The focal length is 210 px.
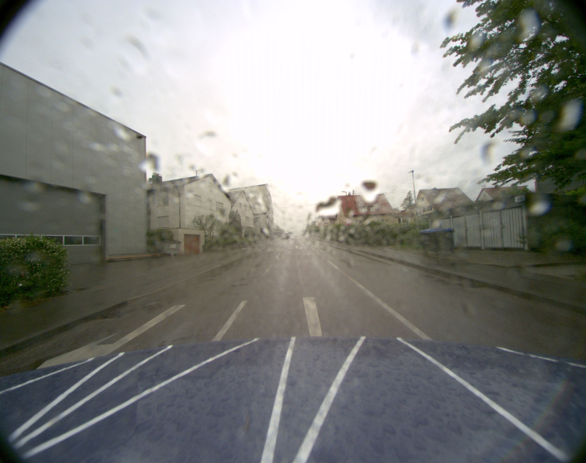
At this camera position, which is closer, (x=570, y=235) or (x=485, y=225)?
(x=570, y=235)

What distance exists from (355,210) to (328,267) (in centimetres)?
3637

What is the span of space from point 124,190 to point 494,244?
24.1 m

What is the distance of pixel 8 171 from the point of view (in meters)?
10.9

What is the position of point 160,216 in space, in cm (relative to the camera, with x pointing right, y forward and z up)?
(-1661, 2557, 211)

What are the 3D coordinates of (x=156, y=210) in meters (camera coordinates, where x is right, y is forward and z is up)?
(-17.18, 25.72, 2.91)

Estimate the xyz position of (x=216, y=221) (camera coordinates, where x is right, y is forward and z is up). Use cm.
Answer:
(-975, 2598, 150)

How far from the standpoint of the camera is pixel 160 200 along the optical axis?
26205 millimetres

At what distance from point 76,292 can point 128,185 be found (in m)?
13.8

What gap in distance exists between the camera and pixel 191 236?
73.2 ft

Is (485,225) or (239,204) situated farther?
(239,204)

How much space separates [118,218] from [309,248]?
16.1 metres

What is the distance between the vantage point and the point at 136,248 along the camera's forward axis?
17146 mm

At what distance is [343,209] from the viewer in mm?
44074

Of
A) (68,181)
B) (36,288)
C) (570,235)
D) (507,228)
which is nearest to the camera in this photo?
(36,288)

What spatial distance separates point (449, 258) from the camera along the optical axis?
981cm

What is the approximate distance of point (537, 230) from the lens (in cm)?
793

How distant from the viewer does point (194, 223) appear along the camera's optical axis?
25.9 m

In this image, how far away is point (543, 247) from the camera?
722 centimetres

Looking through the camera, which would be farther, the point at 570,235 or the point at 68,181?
the point at 68,181

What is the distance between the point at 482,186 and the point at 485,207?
2.78 meters

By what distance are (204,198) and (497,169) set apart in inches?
1123

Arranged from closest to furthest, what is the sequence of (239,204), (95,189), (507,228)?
(507,228) → (95,189) → (239,204)
